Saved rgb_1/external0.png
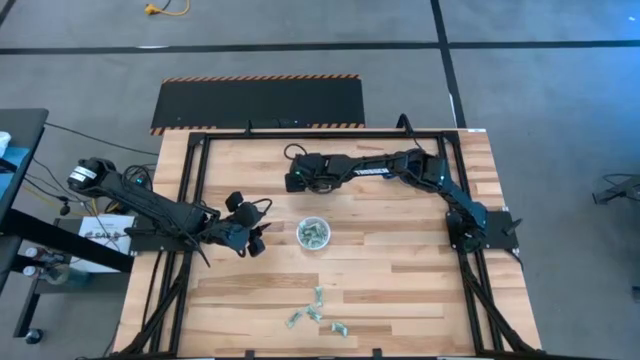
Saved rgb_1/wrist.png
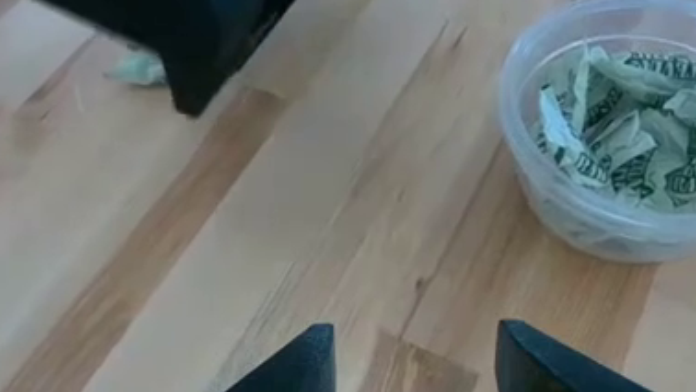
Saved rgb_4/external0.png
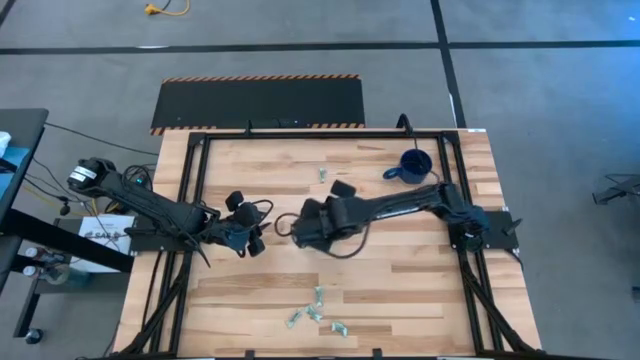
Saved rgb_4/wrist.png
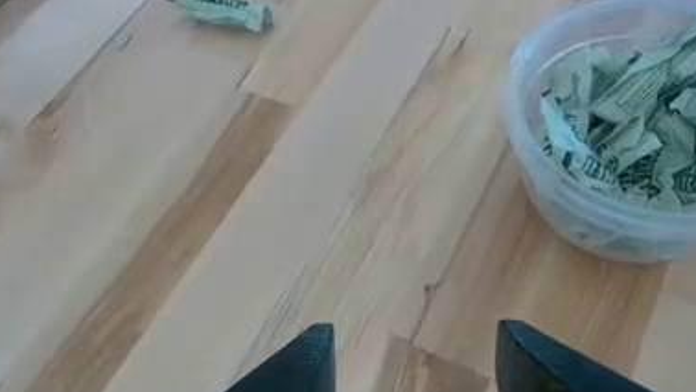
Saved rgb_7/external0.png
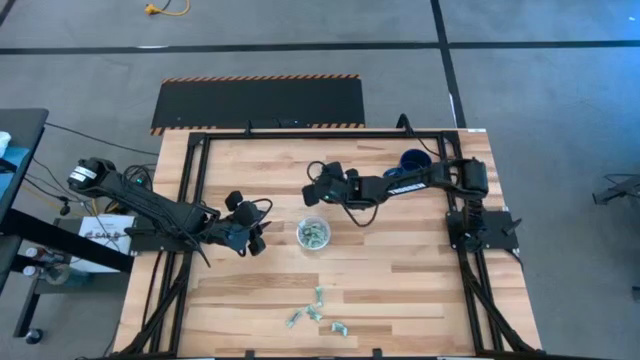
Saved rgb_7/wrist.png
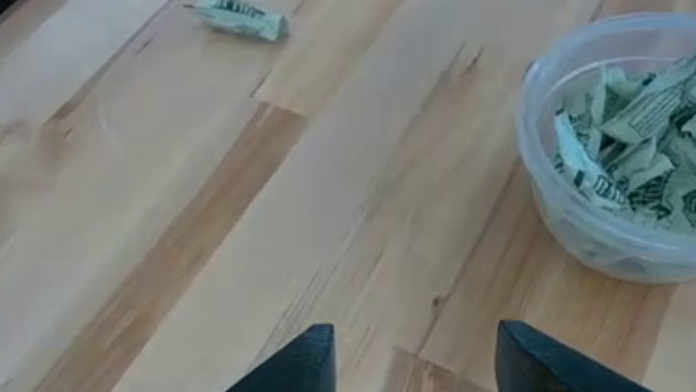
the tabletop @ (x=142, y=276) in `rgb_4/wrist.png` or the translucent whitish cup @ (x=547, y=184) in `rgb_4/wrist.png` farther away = The tabletop
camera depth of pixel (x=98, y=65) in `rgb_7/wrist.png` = 34.2 cm
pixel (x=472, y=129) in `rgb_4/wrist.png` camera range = 27.3 cm
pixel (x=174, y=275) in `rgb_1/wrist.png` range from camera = 24.8 cm
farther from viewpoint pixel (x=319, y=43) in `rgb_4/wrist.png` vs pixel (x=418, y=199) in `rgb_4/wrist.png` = Pixel (x=319, y=43) in `rgb_4/wrist.png`
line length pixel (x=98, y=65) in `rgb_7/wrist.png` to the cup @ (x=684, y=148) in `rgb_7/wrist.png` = 29.5 cm
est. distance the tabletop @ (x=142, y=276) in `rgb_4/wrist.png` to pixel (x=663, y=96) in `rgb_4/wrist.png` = 21.5 cm
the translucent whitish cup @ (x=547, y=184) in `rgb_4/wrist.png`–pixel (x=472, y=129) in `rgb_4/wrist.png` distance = 8.4 cm
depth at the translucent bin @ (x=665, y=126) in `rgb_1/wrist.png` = 20.5 cm
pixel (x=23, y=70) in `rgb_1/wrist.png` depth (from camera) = 32.9 cm
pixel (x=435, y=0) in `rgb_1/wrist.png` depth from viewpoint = 32.2 cm
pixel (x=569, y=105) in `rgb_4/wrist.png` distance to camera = 21.7 cm
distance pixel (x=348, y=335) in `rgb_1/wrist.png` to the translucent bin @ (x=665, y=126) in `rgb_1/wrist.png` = 13.6 cm
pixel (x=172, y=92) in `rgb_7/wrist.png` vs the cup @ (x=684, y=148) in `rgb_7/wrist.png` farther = Pixel (x=172, y=92) in `rgb_7/wrist.png`
